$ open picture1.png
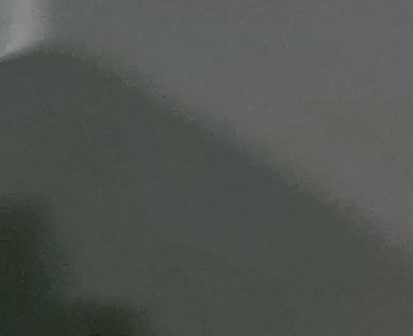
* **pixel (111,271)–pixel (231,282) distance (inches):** 3
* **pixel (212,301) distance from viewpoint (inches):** 11
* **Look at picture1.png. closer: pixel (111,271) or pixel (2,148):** pixel (111,271)
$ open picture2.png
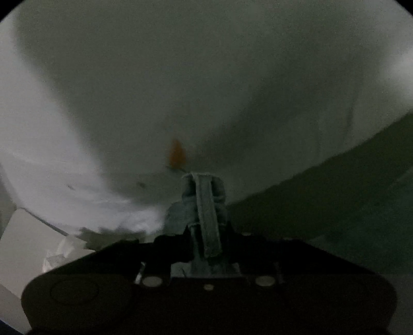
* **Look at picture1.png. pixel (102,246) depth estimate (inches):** 12
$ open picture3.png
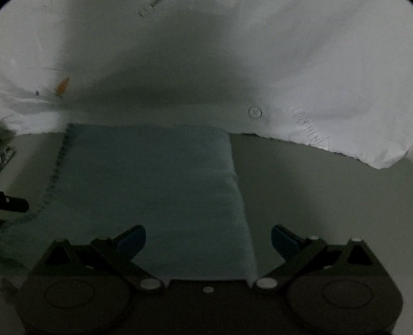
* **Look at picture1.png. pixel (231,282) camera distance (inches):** 11
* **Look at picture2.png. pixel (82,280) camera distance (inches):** 2
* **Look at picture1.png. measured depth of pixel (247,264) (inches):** 12
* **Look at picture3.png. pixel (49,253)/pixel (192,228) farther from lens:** pixel (192,228)
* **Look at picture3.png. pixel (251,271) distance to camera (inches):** 8
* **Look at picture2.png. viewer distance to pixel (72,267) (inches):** 2
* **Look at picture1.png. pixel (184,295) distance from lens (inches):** 11
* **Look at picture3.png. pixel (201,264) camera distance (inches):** 9
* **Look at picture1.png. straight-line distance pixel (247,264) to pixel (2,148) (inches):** 9
